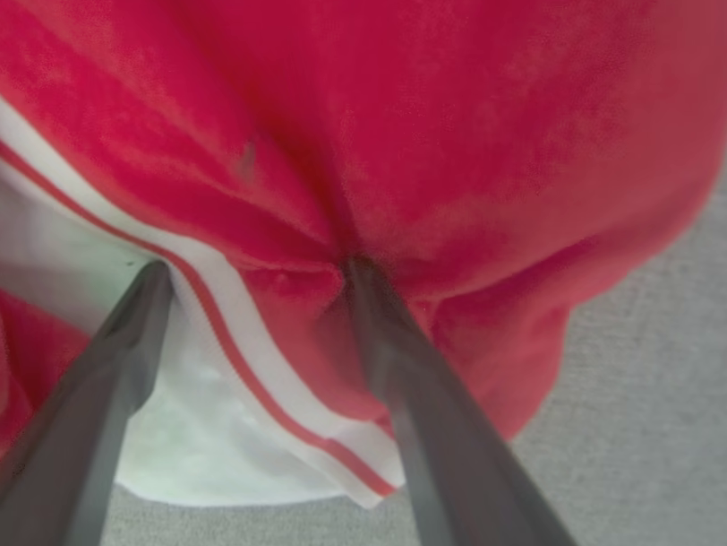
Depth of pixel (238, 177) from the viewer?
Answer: Seen from the camera, pixel (238, 177) lies at a depth of 3 inches.
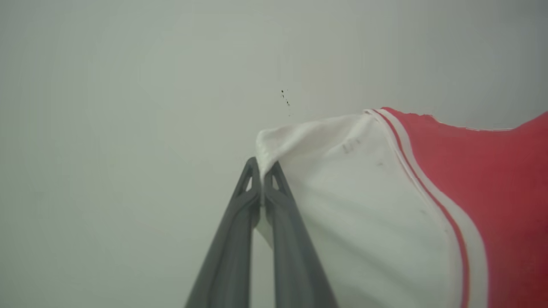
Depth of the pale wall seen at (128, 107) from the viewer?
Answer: Seen from the camera, the pale wall seen at (128, 107) lies at a depth of 17 inches.
